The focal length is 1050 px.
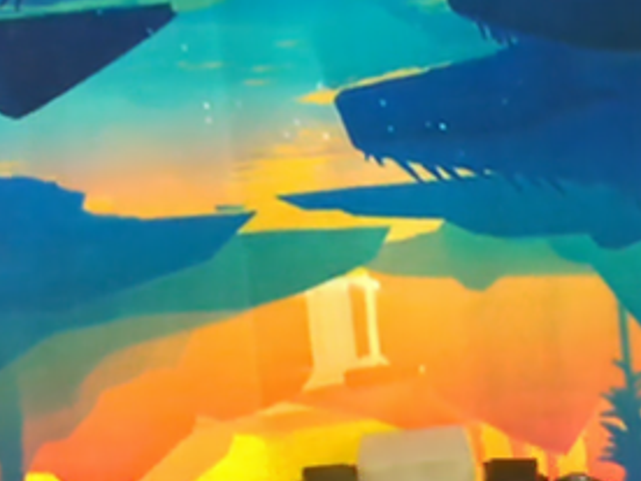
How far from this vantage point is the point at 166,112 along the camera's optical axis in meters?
0.29

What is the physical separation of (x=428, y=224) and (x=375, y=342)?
0.119 feet

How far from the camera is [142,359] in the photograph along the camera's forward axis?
298 millimetres

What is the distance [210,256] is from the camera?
0.29m

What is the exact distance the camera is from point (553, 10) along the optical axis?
28.2cm

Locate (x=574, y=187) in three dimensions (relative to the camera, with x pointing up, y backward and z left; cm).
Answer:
(1.5, -28.6, -7.1)

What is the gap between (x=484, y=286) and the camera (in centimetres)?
29.0

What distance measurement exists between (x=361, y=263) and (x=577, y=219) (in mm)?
62

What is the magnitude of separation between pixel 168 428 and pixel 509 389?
0.10m

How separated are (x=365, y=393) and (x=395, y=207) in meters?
0.05

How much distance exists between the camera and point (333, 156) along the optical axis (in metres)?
0.29

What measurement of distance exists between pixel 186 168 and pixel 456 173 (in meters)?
0.07

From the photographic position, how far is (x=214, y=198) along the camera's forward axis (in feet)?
0.96

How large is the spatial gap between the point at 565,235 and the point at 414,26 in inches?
2.82

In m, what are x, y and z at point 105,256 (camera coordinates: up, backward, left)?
(-0.004, -0.296, 0.058)

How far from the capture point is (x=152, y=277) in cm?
29.6

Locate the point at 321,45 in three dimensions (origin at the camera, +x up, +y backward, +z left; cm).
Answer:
(5.3, -28.7, 0.0)

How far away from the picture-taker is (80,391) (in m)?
0.30
